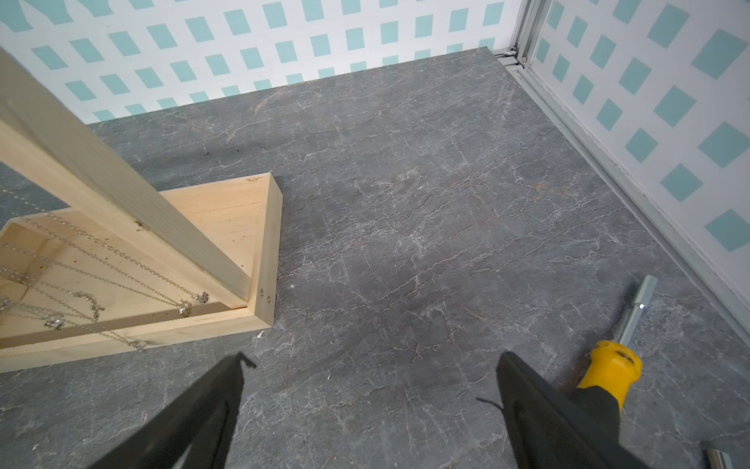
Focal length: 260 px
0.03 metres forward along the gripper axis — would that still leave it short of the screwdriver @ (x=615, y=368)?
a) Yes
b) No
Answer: a) Yes
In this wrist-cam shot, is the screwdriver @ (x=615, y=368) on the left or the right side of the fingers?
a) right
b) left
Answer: a) right
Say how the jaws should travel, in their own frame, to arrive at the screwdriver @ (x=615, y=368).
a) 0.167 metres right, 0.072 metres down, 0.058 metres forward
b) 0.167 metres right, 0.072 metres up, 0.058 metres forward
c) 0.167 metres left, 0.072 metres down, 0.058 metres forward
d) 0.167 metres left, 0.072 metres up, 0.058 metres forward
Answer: a) 0.167 metres right, 0.072 metres down, 0.058 metres forward
